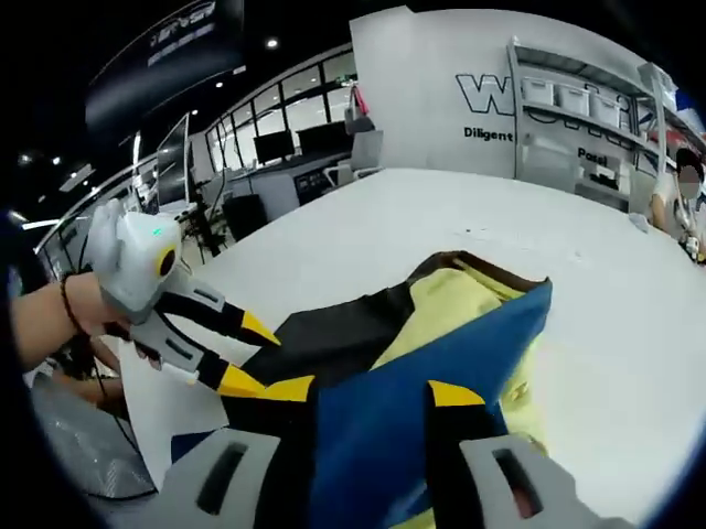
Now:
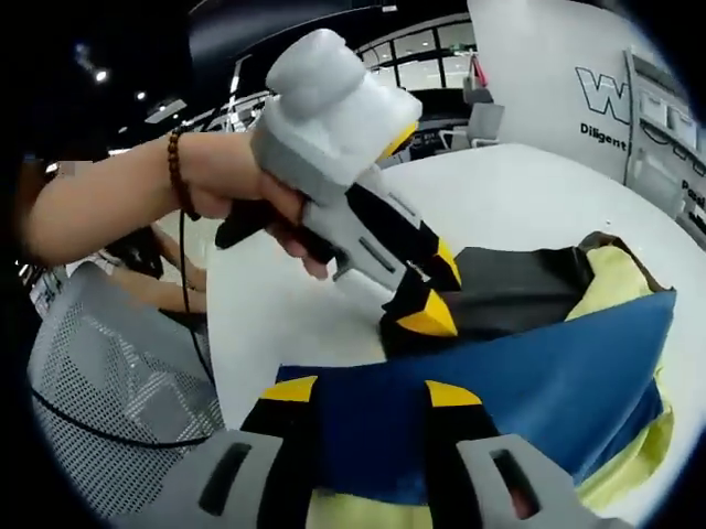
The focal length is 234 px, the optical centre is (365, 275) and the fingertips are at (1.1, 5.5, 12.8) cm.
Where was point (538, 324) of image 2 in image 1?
[348, 376]
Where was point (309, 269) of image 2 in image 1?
[151, 364]
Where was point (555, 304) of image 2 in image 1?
[370, 351]
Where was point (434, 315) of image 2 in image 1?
[236, 385]
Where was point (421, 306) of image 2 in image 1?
[219, 382]
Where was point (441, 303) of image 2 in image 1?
[243, 373]
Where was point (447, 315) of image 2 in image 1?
[253, 382]
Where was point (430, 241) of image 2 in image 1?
[235, 317]
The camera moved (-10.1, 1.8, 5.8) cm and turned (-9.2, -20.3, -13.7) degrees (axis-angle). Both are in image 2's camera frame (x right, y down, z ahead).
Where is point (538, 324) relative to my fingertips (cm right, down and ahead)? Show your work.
Same point in image 1: (348, 376)
Lens distortion: too large to triangulate
Depth: about 14.8 cm
Right of the camera: about 14.0 cm
Down from the camera: about 4.0 cm
From the fingertips = (right, down, depth) - fingertips = (14.0, 4.0, 14.8) - (1.1, 5.5, 12.8) = (12.9, -1.5, 2.0) cm
If I closed now, would that point be between the fingertips? no
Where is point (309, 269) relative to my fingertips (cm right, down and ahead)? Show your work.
Same point in image 1: (151, 364)
Lens distortion: too large to triangulate
Depth: about 13.8 cm
Right of the camera = (x - centre x) * depth / focal length = (309 - 365) * 13.8 / 234 = -3.3 cm
Down from the camera = (y - centre y) * depth / focal length = (269 - 275) * 13.8 / 234 = -0.4 cm
From the fingertips = (right, down, depth) - fingertips = (-3.3, -0.4, 13.8) - (1.1, 5.5, 12.8) = (-4.4, -5.9, 1.0) cm
If I closed now, would that point be between the fingertips? no
